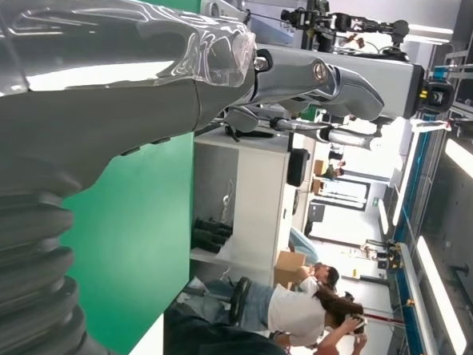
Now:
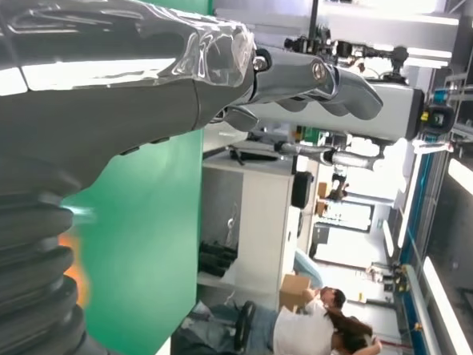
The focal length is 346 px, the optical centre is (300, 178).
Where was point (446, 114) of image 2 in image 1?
[446, 92]
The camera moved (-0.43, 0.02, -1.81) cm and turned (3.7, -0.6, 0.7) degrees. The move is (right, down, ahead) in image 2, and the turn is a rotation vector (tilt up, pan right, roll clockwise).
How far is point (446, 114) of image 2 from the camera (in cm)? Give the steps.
In image 1: (446, 92)
Lens distortion: small
With the camera's turn undone = (446, 92) rotated by (-3.7, 0.6, -0.7) degrees = (447, 113)
Parallax in x = 447 - 446 = 1 px, too small to triangulate
Estimated depth ~ 155.3 cm
